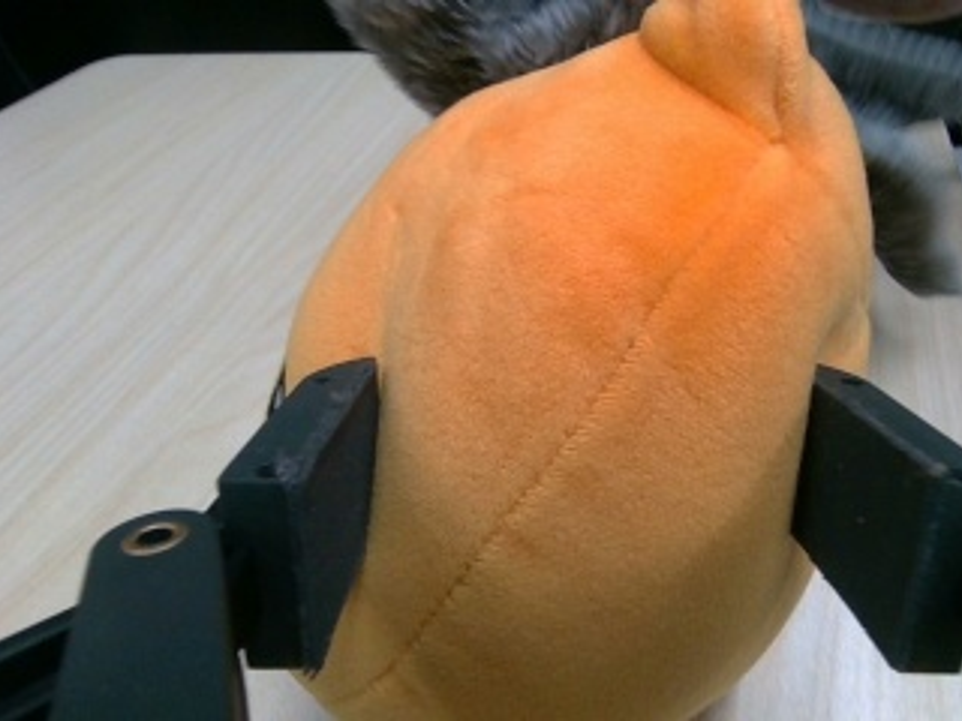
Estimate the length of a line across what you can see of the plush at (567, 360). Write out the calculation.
Physical size: about 9.0 cm
Edges: (287, 360), (867, 360)
Size in pixels = 867 - 287 = 580 px
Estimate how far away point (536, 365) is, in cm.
7.7
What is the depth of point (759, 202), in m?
0.079
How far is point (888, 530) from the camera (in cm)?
7.1
